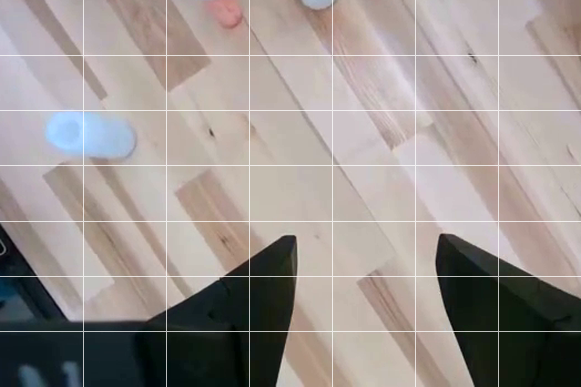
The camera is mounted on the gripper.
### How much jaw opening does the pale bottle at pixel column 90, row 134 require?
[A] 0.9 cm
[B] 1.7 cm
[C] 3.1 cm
C

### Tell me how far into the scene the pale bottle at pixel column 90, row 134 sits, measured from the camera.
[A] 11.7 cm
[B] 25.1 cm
B

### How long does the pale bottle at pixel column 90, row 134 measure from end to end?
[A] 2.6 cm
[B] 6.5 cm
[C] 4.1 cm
B

